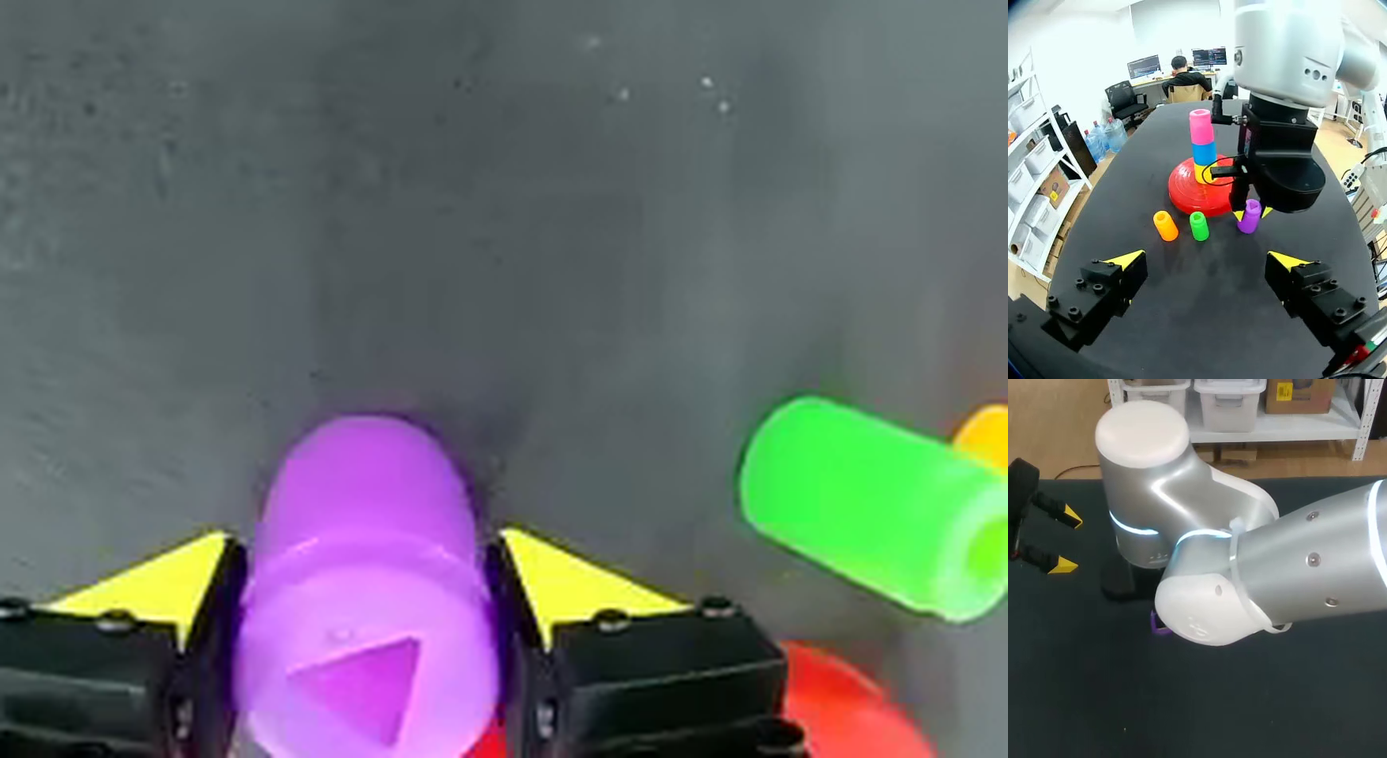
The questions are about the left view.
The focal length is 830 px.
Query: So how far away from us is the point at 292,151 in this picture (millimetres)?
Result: around 122 millimetres
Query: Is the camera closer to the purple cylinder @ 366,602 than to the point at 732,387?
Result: yes
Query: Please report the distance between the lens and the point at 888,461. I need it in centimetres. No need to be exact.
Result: around 12 centimetres
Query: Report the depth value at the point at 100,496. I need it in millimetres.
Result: around 123 millimetres
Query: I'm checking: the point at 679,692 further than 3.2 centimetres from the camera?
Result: yes
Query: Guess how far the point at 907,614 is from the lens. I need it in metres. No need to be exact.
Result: around 0.17 metres
